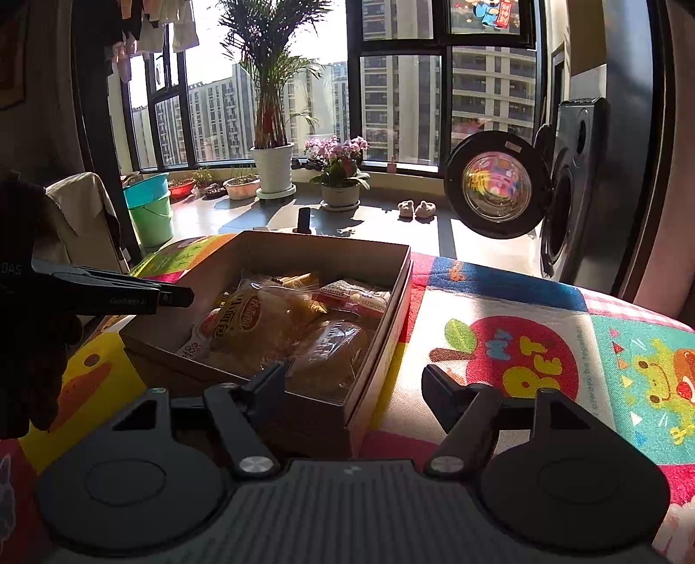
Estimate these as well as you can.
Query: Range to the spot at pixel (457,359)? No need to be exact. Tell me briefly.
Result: Approximately 0.3 meters.
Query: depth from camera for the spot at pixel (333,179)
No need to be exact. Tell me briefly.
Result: Depth: 2.1 meters.
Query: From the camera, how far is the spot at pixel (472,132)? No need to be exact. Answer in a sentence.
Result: It's about 2.0 meters away.
